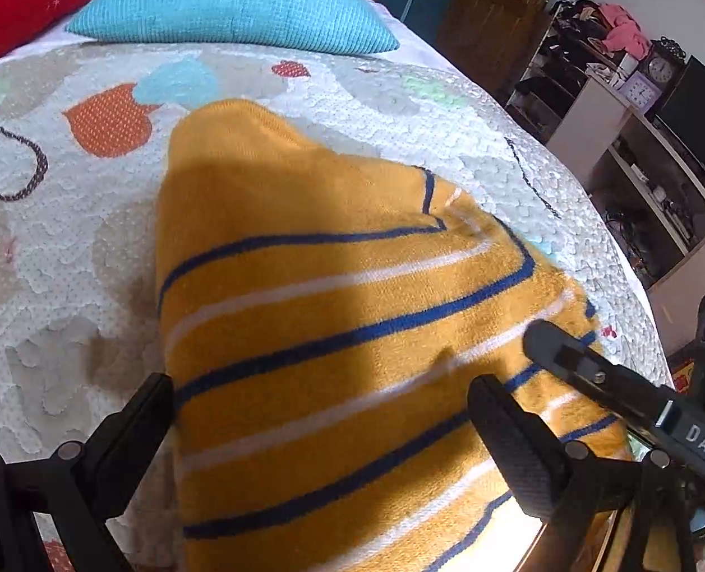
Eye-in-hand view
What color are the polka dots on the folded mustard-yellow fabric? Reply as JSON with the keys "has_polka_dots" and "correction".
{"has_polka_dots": false, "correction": "The fabric has navy blue and white stripes, not polka dots."}

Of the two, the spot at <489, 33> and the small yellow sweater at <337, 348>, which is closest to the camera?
The small yellow sweater at <337, 348>.

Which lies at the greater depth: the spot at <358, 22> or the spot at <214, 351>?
The spot at <358, 22>.

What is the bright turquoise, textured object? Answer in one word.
Pillow

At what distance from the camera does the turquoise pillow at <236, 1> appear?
11.4 inches.

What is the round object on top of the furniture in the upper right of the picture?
It looks like a dark round clock with a light face.

